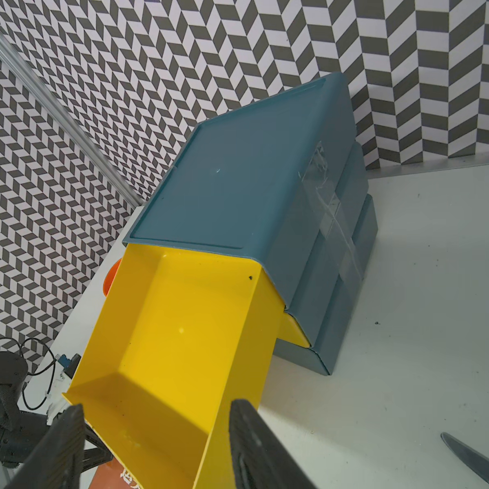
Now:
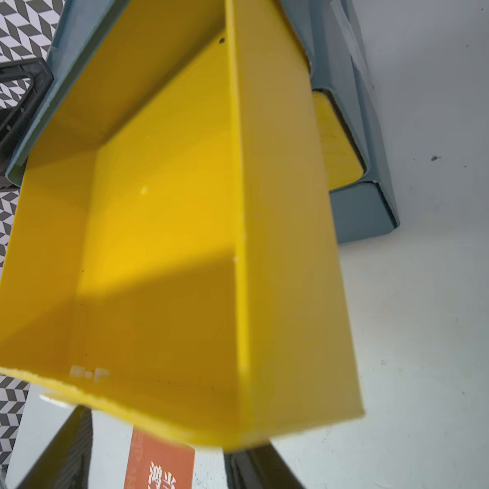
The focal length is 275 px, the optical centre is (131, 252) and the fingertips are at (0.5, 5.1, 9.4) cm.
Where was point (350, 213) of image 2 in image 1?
[305, 358]
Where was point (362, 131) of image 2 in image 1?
[320, 322]
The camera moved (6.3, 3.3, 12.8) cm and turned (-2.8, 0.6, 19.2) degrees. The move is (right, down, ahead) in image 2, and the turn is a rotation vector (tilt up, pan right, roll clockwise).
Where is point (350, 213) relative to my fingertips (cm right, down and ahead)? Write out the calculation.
In image 1: (305, 358)
Lens distortion: small, but non-square pixels can throw off triangulation
Depth by eye ≈ 19.3 cm
Right of the camera ≈ 15.4 cm
Down from the camera ≈ -2.5 cm
Offset = (right, down, depth) - fingertips = (15.4, -2.5, 19.3) - (0.5, 5.1, 9.4) = (14.9, -7.6, 9.9) cm
Between the fingers? no
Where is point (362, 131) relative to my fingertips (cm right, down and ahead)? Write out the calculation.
In image 1: (320, 322)
Lens distortion: small, but non-square pixels can throw off triangulation
Depth by eye ≈ 14.8 cm
Right of the camera ≈ 12.5 cm
Down from the camera ≈ -6.1 cm
Offset = (right, down, depth) - fingertips = (12.5, -6.1, 14.8) - (0.5, 5.1, 9.4) = (12.0, -11.2, 5.4) cm
Between the fingers? no
